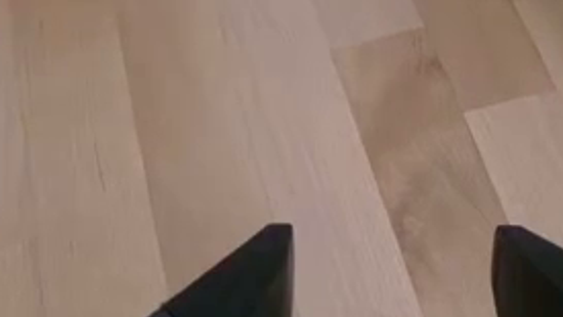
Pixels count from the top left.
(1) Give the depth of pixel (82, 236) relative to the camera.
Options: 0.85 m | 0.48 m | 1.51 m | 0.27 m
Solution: 0.27 m
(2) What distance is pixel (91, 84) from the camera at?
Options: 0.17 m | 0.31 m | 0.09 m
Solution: 0.31 m
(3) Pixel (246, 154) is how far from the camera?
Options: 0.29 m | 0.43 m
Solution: 0.29 m
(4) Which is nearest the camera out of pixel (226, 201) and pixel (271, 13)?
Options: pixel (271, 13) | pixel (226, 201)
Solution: pixel (226, 201)
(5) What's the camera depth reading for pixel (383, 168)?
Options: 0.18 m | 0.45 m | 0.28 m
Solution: 0.28 m
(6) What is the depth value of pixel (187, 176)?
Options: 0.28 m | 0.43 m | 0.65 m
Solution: 0.28 m
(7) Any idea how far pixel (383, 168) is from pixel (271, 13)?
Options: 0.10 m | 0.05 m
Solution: 0.10 m
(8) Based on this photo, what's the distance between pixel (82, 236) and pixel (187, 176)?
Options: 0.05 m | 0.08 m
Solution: 0.05 m
